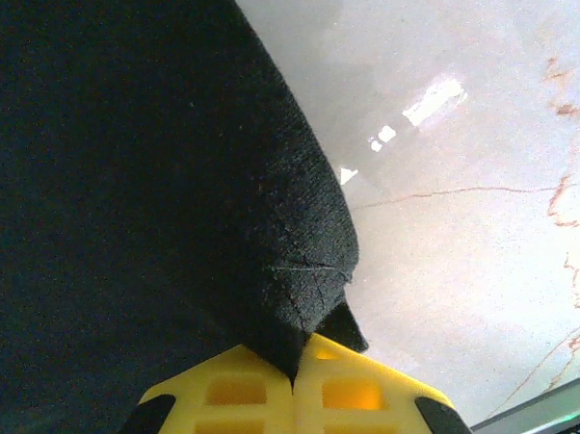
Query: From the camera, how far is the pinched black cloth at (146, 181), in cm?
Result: 10.1 cm
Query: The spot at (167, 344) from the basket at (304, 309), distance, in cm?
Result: I'd need a view that shows the basket, and this one doesn't.
